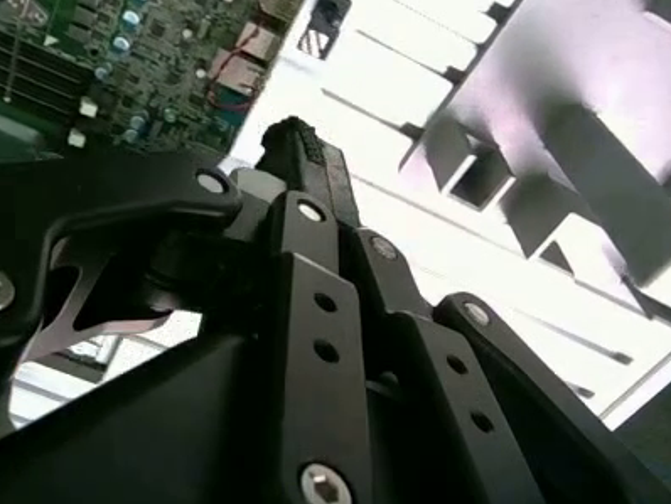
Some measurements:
So is the point at (511, 198) further from the camera than 9 in, would you say? Return a boolean. True
So is the point at (476, 24) further from the camera than 6.3 in, would you say? Return a boolean. True
So is the point at (36, 241) further from the camera than 4.9 in, would you say? Return a boolean. False
So is the point at (533, 9) further from the camera than 9 in, would you say? Return a boolean. True
So is the point at (159, 484) further from the camera than 2 in, would you say? Return a boolean. True
So is the point at (432, 75) further from the camera than 9 in, would you say? Return a boolean. True
